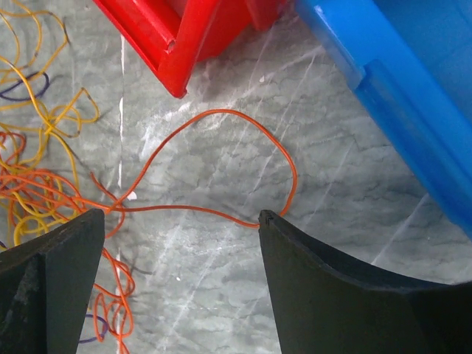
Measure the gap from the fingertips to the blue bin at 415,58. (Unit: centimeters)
10.7
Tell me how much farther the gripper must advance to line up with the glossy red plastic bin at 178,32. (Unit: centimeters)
3.6
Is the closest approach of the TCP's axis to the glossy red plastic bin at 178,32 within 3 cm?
no
